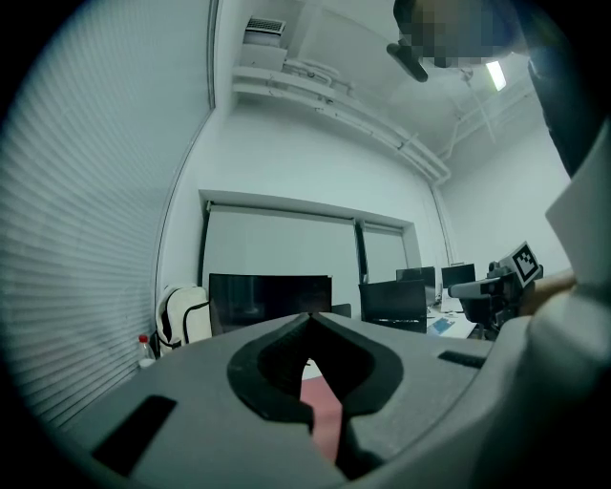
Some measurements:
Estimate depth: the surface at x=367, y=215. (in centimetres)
approximately 136.0 cm
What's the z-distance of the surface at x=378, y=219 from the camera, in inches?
approximately 56.9 in
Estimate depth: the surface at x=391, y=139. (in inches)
approximately 57.8 in
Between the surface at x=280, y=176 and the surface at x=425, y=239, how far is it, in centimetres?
approximately 191.8 cm
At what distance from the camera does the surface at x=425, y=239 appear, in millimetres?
approximately 1600 mm
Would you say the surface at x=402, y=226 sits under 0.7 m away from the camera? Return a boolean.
false
